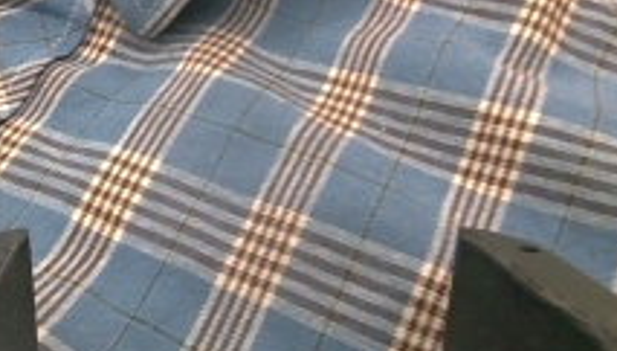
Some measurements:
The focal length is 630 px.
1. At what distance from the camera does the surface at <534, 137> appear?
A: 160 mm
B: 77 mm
A: 160 mm
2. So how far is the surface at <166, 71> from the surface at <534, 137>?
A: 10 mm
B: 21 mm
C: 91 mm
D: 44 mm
C: 91 mm
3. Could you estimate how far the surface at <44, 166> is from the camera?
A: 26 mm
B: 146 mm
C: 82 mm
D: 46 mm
B: 146 mm
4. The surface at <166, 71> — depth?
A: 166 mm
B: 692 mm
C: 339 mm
A: 166 mm
